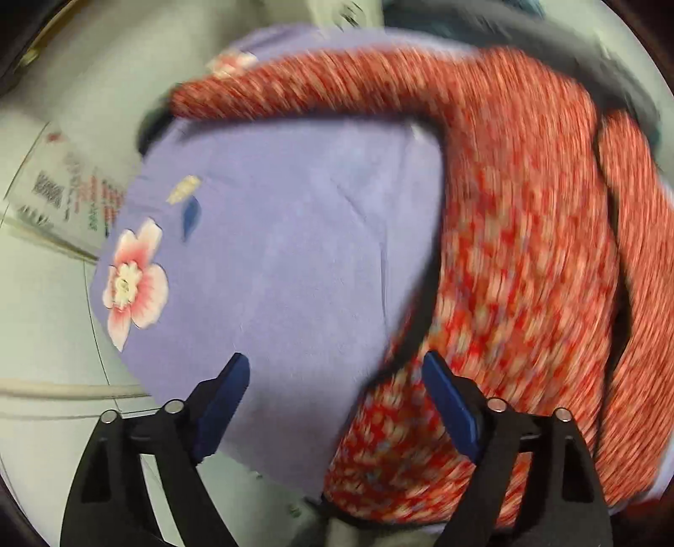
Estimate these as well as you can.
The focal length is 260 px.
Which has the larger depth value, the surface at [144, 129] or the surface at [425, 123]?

the surface at [144, 129]

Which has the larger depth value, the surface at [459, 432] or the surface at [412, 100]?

the surface at [412, 100]

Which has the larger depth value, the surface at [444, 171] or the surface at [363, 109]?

the surface at [363, 109]

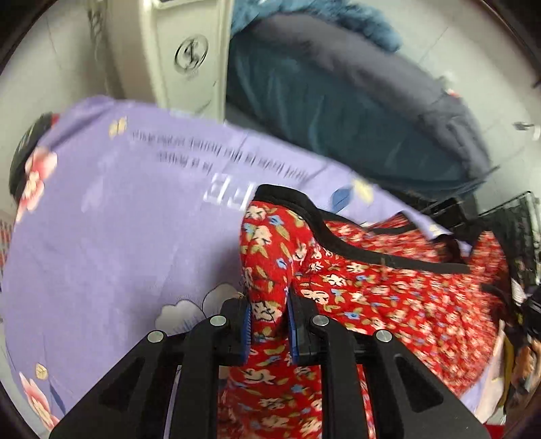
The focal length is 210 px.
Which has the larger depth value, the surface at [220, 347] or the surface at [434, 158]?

the surface at [434, 158]

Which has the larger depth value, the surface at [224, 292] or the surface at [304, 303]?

the surface at [224, 292]

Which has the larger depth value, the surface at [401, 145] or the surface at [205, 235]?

the surface at [401, 145]

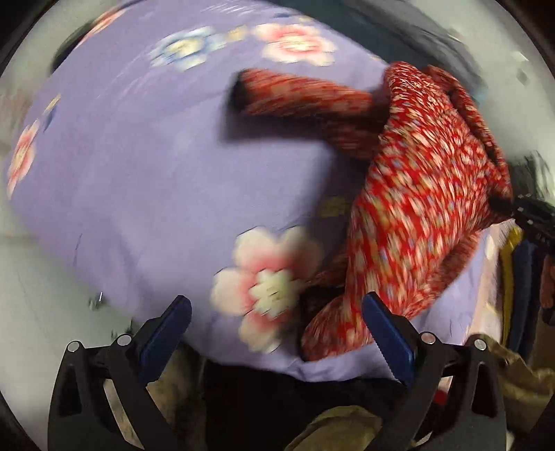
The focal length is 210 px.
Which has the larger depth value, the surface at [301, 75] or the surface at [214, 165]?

the surface at [301, 75]

